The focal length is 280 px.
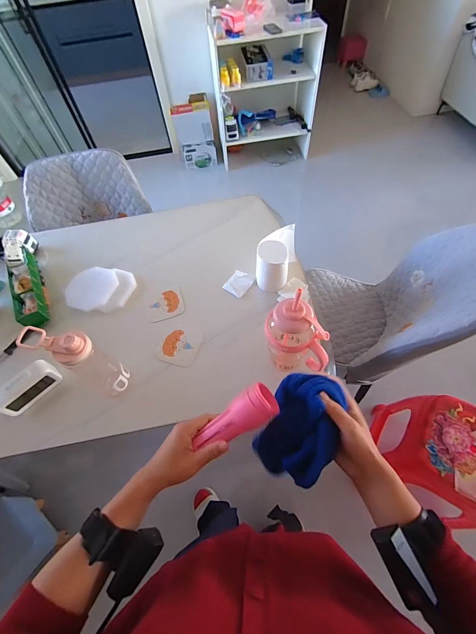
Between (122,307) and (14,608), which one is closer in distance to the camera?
(14,608)

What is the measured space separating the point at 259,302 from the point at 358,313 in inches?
18.37

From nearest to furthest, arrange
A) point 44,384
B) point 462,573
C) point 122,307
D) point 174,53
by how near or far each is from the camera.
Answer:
1. point 462,573
2. point 44,384
3. point 122,307
4. point 174,53

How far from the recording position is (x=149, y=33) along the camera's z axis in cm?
184.9

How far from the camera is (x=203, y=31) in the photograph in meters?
1.89

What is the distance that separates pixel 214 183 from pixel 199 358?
6.769 ft

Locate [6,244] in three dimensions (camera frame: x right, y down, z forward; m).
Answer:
(-0.684, -0.213, 0.836)

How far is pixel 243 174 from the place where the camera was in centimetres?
234.9

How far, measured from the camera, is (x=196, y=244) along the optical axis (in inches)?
37.07

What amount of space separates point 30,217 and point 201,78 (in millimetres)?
1783

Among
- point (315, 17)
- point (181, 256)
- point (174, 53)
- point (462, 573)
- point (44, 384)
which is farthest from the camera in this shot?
point (174, 53)

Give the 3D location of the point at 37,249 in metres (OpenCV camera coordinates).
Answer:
(-0.702, -0.236, 0.990)

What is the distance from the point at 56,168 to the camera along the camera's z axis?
104.7 cm

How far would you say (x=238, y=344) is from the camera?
2.558 feet

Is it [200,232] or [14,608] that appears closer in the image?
[14,608]

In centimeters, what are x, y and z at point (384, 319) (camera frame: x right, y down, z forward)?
(56.0, 0.8, 108.5)

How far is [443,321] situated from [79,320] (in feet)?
3.15

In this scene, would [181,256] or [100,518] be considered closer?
[100,518]

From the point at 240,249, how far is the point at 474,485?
3.138 feet

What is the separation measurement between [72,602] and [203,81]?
2722 mm

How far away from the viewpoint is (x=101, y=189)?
1096 millimetres

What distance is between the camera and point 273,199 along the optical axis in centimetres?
252.0

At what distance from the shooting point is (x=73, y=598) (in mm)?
311
